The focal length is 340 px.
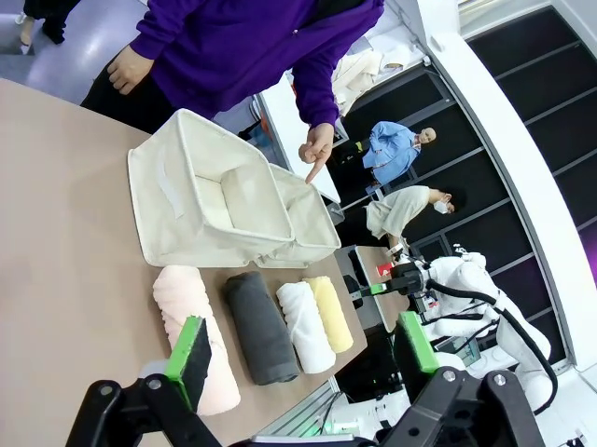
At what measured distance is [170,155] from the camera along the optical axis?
486mm

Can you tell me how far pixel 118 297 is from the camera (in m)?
0.409

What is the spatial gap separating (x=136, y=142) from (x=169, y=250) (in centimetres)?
23.9

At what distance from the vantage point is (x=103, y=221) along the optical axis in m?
0.437

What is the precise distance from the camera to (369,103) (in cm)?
456.8

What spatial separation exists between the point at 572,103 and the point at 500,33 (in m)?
1.430

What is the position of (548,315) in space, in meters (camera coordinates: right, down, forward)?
(3.204, 1.101, 3.365)

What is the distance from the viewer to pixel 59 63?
1257mm

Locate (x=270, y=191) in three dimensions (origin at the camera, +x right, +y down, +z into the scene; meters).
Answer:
(-0.057, -0.080, 0.715)

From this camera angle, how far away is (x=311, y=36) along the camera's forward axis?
2.294 feet

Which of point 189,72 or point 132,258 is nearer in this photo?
point 132,258

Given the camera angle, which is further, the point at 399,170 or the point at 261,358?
the point at 399,170

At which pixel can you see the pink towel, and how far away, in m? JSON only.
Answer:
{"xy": [178, 293], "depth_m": 0.436}

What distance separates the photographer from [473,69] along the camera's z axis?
12.540ft

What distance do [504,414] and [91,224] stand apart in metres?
0.491

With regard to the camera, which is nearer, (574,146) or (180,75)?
(180,75)

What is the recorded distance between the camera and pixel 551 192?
3341 millimetres

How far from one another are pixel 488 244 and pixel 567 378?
83.96 inches
